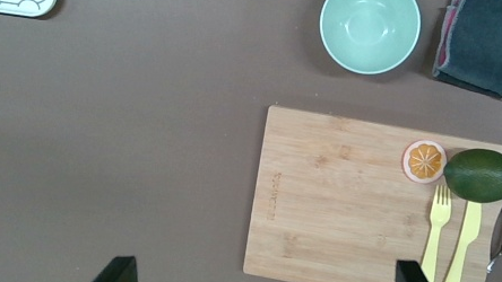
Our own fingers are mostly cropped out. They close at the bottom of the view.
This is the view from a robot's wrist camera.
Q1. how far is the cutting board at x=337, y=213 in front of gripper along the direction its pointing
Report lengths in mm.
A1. About 412 millimetres.

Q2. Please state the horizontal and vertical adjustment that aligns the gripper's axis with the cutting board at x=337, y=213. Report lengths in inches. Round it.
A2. It's 3 inches to the right and 5 inches down.

